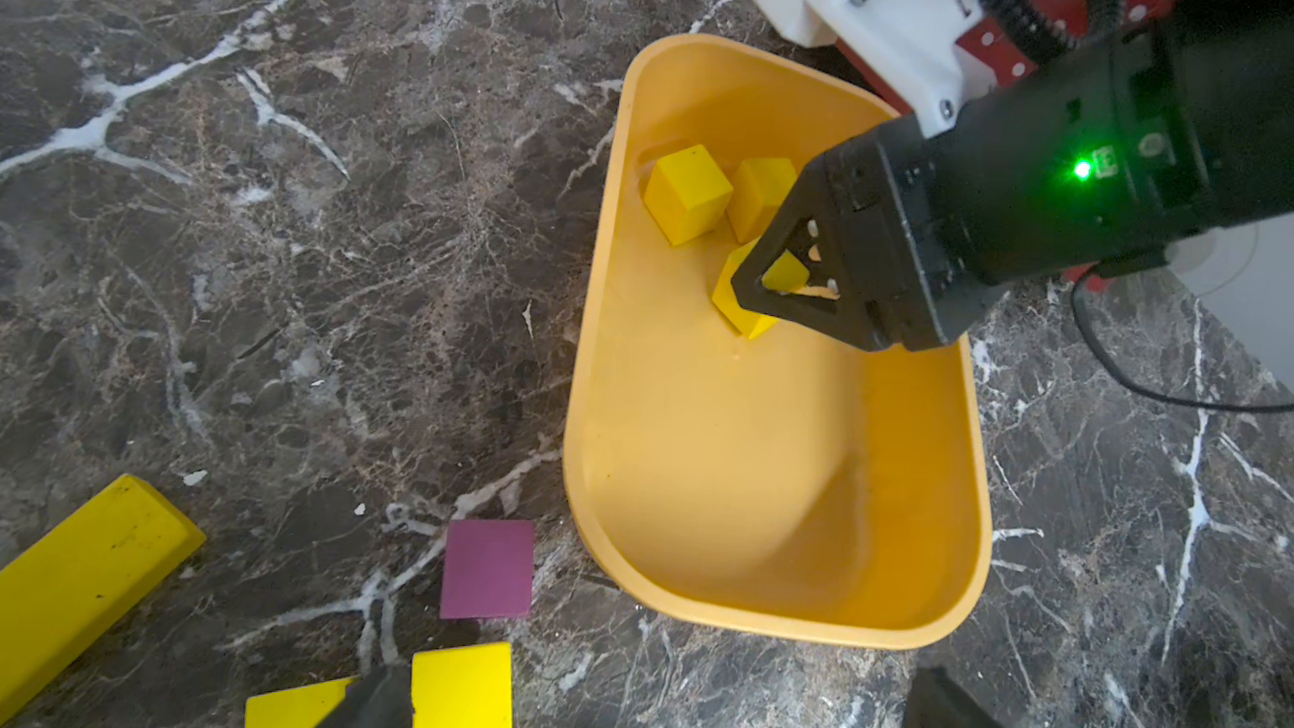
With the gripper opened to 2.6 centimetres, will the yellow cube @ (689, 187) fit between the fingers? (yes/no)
no
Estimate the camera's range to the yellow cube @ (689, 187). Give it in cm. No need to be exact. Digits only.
28
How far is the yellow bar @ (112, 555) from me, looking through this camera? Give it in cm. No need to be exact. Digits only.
18
